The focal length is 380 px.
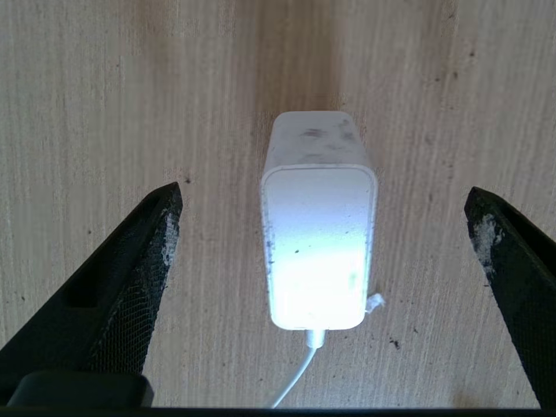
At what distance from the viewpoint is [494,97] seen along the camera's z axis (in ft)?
0.53

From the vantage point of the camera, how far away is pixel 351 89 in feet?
0.56

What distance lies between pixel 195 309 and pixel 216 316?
1.1 centimetres

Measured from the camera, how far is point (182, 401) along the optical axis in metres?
0.20

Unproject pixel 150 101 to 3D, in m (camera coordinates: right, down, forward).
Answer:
(-0.060, -0.050, 0.181)

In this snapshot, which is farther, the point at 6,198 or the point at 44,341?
the point at 6,198

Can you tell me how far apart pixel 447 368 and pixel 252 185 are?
13.2 centimetres

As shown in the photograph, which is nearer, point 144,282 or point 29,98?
point 144,282

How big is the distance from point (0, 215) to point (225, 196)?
0.386ft

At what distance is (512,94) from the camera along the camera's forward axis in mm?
162

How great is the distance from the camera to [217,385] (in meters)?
0.20

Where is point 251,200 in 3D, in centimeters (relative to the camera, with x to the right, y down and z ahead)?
(-1.2, -0.4, 18.3)

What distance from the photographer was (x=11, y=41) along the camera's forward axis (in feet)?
0.60

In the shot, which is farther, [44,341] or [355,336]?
[355,336]

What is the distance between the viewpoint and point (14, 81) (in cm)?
18.7

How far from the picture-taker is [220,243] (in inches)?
7.36

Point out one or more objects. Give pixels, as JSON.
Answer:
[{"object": "adapter", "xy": [318, 243]}]

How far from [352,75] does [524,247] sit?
111mm
